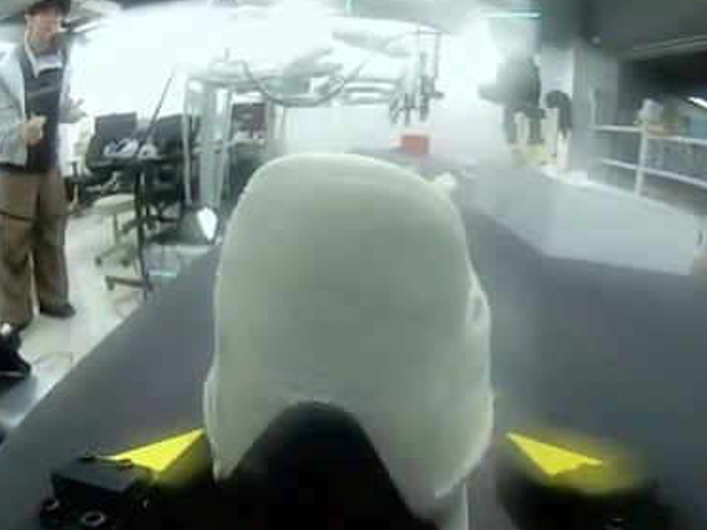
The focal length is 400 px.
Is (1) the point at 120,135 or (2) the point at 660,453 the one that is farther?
(1) the point at 120,135

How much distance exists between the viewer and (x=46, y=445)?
0.420 ft

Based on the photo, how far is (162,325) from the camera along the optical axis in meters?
0.246

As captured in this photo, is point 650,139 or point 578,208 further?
point 650,139

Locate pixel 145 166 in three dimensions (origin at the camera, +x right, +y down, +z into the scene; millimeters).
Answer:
(-1103, -541, 1892)

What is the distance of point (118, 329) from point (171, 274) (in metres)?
1.854

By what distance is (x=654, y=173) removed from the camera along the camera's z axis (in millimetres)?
3103

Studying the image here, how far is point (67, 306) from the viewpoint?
174.7 centimetres

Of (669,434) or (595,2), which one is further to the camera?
(595,2)

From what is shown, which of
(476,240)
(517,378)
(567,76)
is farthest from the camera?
(567,76)

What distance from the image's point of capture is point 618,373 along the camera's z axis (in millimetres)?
217

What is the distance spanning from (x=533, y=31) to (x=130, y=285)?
226.6 centimetres

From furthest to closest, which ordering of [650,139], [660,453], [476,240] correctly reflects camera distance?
[650,139] → [476,240] → [660,453]

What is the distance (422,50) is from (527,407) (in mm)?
1755

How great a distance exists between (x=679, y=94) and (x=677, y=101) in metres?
0.102

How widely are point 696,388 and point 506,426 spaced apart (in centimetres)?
17.0

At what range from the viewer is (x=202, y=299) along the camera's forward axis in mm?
290

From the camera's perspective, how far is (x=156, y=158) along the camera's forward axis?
6.323 feet

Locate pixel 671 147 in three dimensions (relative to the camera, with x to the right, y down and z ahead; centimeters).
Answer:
(299.6, -119.4, 280.7)

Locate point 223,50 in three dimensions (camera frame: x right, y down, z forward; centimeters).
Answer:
(-66.6, -111.1, 177.7)

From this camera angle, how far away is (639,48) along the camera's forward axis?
3.356 metres

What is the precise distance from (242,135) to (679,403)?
14.290 ft

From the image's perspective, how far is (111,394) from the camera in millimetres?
171
